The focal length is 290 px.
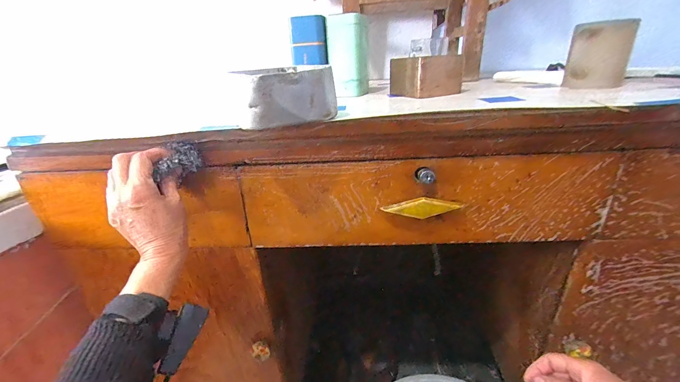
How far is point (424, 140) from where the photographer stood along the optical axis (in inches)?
14.72

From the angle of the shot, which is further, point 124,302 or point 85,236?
point 85,236

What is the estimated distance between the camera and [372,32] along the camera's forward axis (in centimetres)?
91.2

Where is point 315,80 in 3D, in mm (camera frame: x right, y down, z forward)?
(-26, -120, 316)

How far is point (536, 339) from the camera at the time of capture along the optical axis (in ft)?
1.88

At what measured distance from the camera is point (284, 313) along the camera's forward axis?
0.91 m

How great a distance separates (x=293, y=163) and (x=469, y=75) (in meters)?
0.58

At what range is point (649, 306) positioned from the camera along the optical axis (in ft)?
1.50

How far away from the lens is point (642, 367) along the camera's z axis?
0.53 m

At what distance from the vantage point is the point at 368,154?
38.4 cm

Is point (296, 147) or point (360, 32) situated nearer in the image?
point (296, 147)

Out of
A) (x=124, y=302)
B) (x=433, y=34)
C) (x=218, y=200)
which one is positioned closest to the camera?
(x=124, y=302)

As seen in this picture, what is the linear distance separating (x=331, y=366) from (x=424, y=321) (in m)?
0.33

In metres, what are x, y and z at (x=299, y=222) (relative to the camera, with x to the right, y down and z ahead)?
(-0.061, 0.046, 0.432)

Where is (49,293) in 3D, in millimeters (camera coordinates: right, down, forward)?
(-535, 189, 536)

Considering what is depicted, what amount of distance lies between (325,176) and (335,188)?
0.02m

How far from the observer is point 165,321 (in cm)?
30.6

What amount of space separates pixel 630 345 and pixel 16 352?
1.04 m

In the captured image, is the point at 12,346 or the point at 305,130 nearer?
the point at 305,130

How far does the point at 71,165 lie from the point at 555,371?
739mm

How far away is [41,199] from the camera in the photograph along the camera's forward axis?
434 mm

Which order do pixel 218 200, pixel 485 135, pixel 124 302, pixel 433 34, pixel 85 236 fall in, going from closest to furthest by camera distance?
pixel 124 302 → pixel 485 135 → pixel 218 200 → pixel 85 236 → pixel 433 34

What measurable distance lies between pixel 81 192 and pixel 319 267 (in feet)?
2.32
